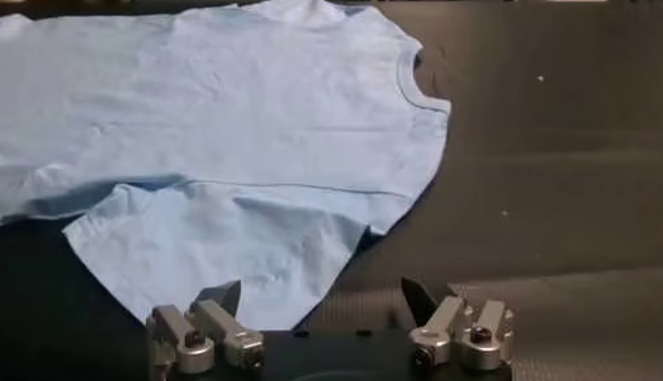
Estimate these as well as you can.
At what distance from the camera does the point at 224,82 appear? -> Close to 42.6 centimeters.
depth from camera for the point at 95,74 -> Depth: 42.6 centimeters.
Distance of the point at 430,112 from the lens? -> Roughly 40.3 centimeters.
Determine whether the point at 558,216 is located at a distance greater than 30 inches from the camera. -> no
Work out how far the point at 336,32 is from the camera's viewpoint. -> Maybe 52.9 centimeters.
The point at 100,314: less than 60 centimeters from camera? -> yes
